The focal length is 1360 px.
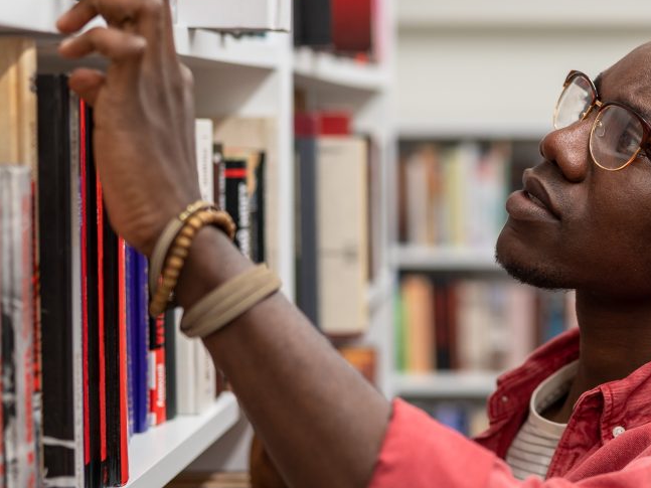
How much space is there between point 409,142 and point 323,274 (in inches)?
65.3

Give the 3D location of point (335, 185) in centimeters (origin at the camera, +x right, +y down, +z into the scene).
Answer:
(2, -9, 215)

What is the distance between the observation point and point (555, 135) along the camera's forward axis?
4.22 ft

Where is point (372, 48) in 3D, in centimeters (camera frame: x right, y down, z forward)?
(8, -35, 242)

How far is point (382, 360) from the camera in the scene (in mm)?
2717

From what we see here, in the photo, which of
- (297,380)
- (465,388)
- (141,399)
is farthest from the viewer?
(465,388)

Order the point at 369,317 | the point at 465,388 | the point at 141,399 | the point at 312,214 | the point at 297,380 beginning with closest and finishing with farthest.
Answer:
the point at 297,380, the point at 141,399, the point at 312,214, the point at 369,317, the point at 465,388

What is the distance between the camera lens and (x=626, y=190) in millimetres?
1247

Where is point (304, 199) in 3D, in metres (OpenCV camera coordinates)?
(-0.03, -0.07, 2.07)

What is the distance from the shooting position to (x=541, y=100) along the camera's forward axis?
13.4 ft

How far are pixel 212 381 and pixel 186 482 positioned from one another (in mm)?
225

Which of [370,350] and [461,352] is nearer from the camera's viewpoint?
[370,350]

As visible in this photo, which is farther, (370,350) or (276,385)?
(370,350)

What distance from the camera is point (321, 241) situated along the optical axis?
7.02ft

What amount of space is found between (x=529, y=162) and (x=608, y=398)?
8.02 ft

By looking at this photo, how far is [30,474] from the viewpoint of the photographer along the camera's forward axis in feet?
2.95

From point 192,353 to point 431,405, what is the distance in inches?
95.6

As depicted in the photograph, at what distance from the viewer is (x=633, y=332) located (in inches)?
52.5

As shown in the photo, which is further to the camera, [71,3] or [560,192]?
[560,192]

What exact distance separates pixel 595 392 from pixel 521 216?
181 mm

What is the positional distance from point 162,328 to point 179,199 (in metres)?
0.40

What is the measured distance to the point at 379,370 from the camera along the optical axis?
2.65m

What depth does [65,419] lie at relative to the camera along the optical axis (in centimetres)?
93
